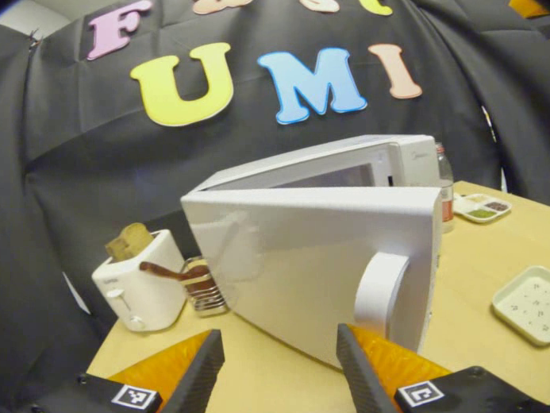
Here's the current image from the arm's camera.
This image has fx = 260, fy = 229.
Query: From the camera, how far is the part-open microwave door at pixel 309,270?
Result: ~20.8 centimeters.
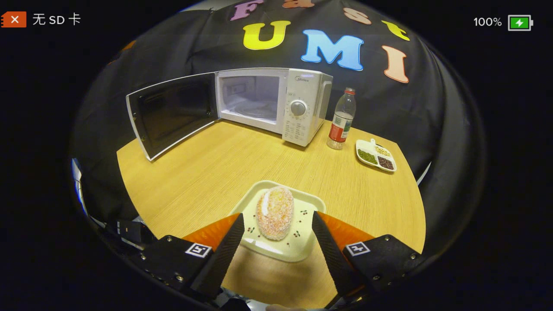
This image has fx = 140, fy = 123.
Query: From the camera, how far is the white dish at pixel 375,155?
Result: ~37.8 centimeters.
